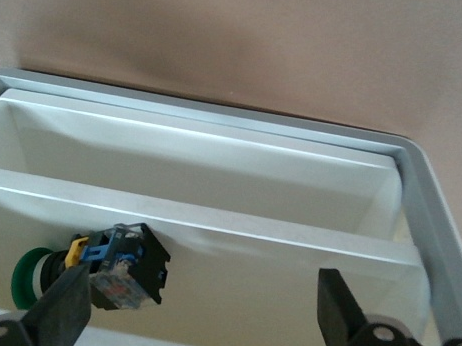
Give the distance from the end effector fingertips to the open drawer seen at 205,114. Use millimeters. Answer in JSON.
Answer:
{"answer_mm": 112}
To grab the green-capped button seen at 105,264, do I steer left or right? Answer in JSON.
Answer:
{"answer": "left"}
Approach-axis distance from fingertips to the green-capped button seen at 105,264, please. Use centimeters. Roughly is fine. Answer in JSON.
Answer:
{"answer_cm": 3}
